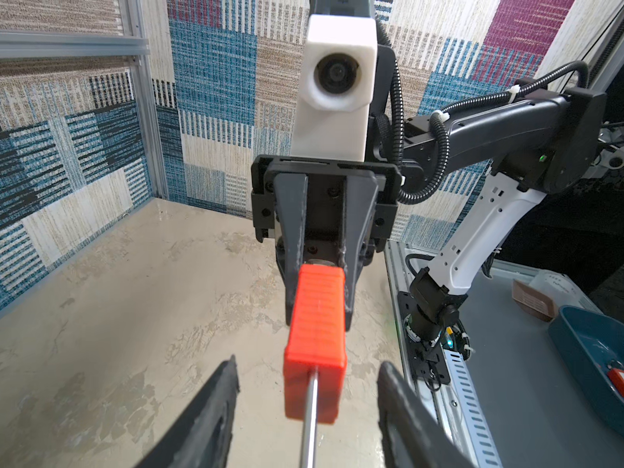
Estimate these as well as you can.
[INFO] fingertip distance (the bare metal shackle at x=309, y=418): 1.8 cm
